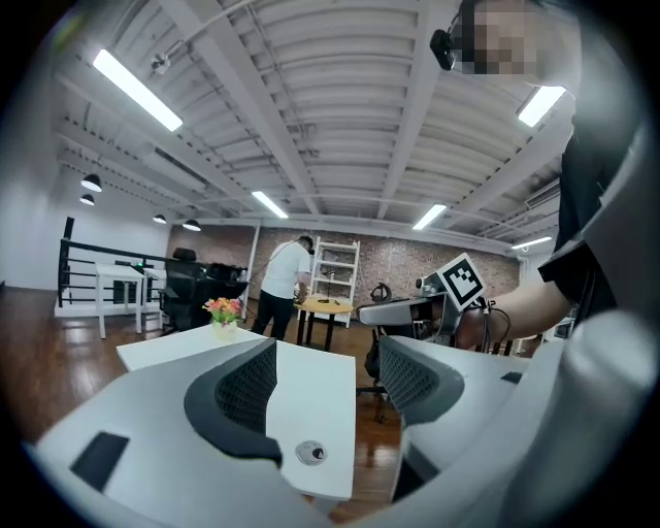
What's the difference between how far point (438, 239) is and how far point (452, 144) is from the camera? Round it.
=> 2.4m
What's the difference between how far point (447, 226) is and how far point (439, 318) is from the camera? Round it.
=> 3.2m
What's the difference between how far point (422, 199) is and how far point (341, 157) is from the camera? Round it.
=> 0.8m
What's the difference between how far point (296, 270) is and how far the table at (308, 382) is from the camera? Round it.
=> 1.1m
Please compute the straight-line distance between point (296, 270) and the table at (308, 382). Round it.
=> 1.2m
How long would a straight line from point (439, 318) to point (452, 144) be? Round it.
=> 2.6m
